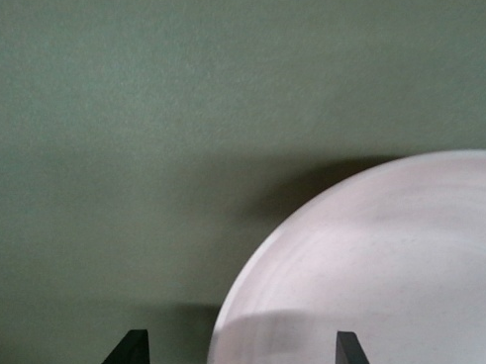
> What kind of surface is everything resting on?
A plain, dull green surface
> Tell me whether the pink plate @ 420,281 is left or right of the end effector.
right
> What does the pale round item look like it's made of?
It looks like ceramic or a hard plastic, but it's hard to tell which.
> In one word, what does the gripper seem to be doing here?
Reaching
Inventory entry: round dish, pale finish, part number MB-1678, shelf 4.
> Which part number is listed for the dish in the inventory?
The listed part number is MB-1678.
